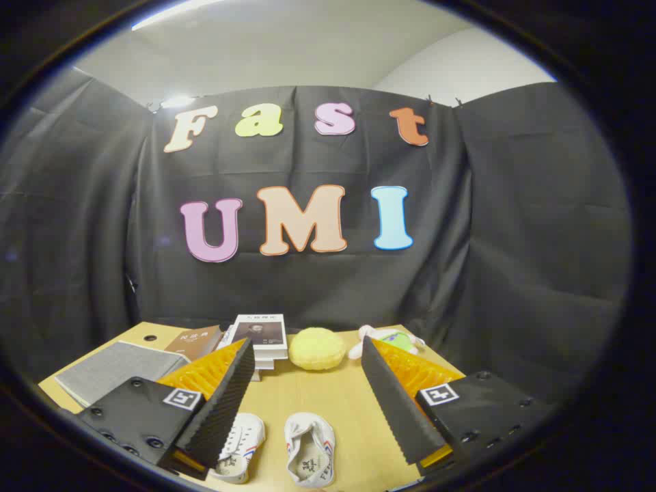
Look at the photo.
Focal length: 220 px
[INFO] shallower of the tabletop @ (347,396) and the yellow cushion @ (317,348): The tabletop
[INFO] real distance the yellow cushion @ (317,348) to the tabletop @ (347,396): 173 mm
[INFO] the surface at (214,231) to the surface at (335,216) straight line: 570 mm
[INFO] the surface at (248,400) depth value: 382 mm
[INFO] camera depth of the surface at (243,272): 965 mm
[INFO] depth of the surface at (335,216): 981 mm
